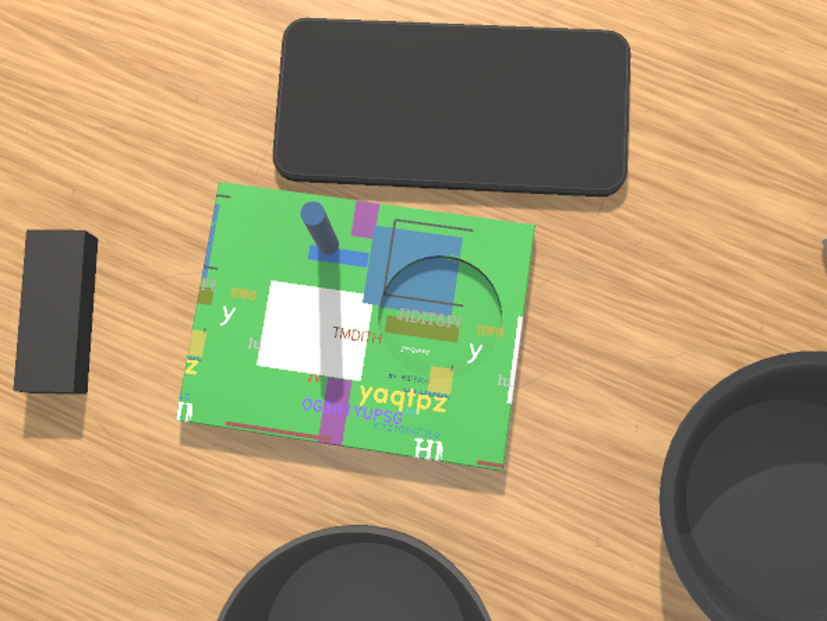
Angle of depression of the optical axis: 82°
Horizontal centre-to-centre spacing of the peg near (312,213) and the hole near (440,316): 6 cm
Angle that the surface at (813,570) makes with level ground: 0°
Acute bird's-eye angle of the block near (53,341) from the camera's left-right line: 89°
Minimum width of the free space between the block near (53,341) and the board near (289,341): 4 cm
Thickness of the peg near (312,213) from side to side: 1 cm
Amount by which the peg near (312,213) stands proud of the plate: 6 cm
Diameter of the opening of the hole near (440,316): 5 cm
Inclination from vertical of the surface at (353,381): 90°
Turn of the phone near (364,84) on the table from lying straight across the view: 3°
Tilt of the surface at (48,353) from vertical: 90°
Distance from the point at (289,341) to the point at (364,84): 12 cm
